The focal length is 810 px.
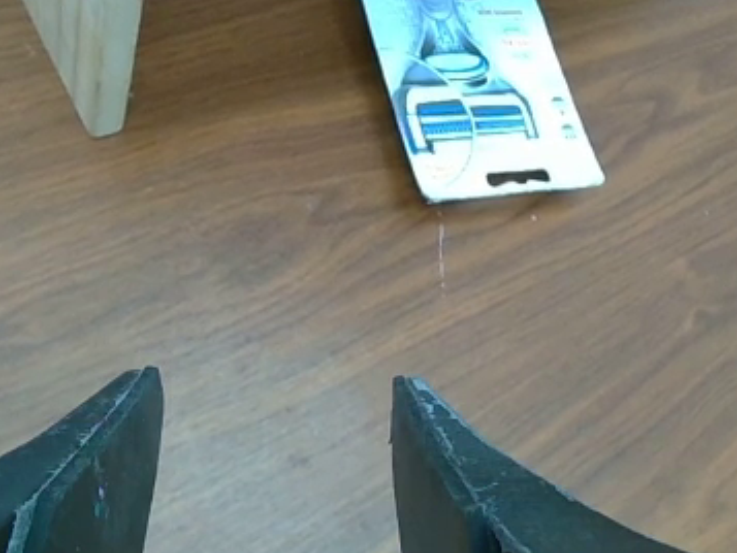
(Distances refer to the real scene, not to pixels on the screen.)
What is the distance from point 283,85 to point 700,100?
0.260m

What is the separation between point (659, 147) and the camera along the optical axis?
1.511ft

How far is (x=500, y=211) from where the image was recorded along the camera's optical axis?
40.4cm

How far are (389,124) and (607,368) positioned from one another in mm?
158

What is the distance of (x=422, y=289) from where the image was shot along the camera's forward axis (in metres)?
0.371

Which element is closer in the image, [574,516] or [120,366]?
[574,516]

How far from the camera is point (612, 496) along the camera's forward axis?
1.198ft

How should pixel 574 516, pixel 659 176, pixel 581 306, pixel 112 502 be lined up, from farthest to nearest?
pixel 659 176 → pixel 581 306 → pixel 112 502 → pixel 574 516

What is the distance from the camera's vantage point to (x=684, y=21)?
512mm

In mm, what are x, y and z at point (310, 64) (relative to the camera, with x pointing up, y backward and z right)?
(106, -398, -29)

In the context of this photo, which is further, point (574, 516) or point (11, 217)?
point (11, 217)

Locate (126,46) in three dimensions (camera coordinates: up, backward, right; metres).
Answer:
(0.086, -0.293, -0.090)

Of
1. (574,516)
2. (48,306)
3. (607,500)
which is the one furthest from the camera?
(607,500)

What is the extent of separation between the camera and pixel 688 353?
1.348ft

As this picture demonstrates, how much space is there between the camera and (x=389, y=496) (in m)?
0.329

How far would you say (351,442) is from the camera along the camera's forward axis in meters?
0.332

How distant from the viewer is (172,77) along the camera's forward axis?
0.368m

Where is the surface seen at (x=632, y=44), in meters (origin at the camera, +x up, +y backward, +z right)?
(0.139, -0.487, 0.158)

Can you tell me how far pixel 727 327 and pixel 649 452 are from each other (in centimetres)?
9.1

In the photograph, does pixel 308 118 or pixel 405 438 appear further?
pixel 308 118

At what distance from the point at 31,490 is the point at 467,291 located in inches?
11.96

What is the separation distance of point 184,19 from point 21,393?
0.638 ft

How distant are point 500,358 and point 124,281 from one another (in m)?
0.170
